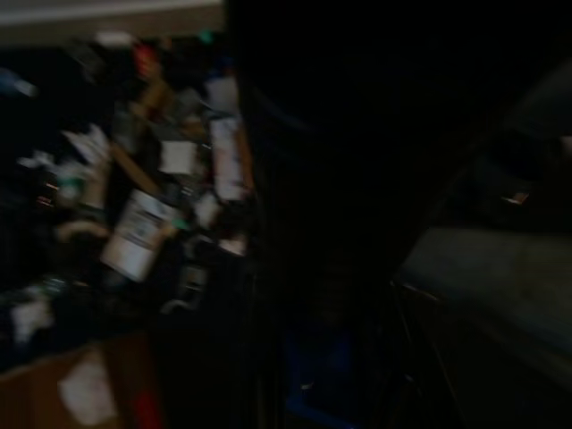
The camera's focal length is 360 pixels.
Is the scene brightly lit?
No, the scene is very dark.
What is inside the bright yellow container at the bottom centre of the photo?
The thing at the bottom centre is blue rather than bright yellow, and it's too dark to tell what, if anything, it holds.
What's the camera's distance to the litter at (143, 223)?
Estimated at 70.5 centimeters.
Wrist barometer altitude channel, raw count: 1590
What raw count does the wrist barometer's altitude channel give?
It gives a raw count of 1590.
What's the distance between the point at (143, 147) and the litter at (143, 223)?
Approximately 15.1 centimeters.
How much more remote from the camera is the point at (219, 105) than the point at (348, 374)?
Approximately 62.9 centimeters.
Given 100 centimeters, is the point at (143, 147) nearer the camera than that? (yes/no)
yes
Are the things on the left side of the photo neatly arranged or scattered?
They are scattered in a messy jumble.
